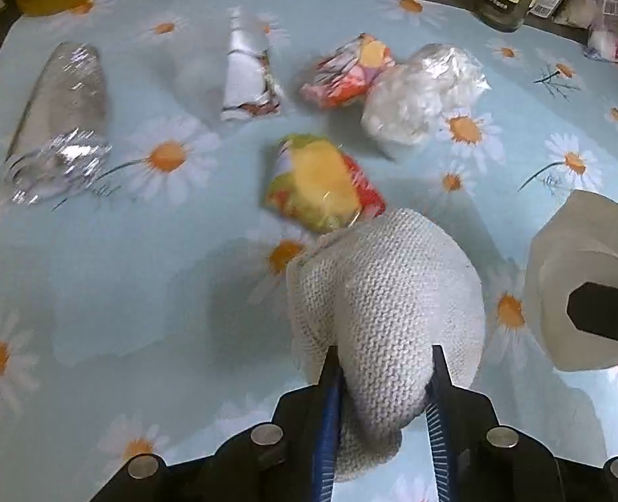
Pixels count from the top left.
closer to camera (the daisy-print tablecloth at x=121, y=278 vs the wadded white waffle-weave cloth at x=386, y=304)	wadded white waffle-weave cloth
depth at the surface at x=394, y=85 (inches)	8.5
the surface at x=230, y=478 depth estimate (inches)	2.7
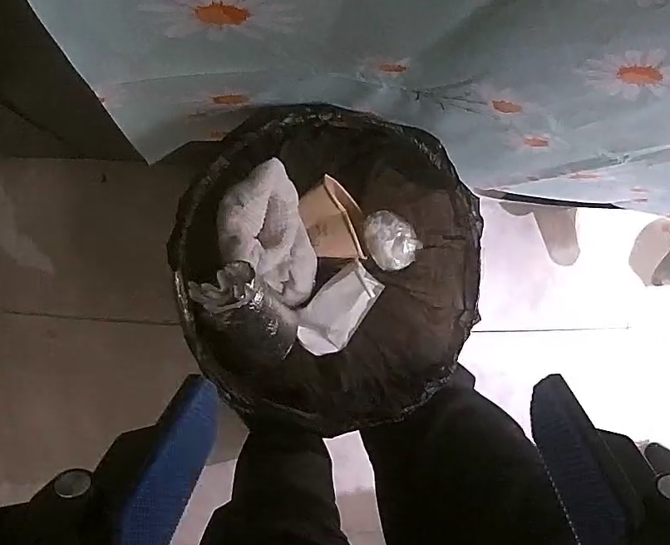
closer to camera (the surface at x=633, y=92 vs the trash bin at x=324, y=270)	surface at x=633, y=92
depth at the surface at x=320, y=352 (inches)	17.9
the surface at x=484, y=37 depth estimate (inches)	7.4
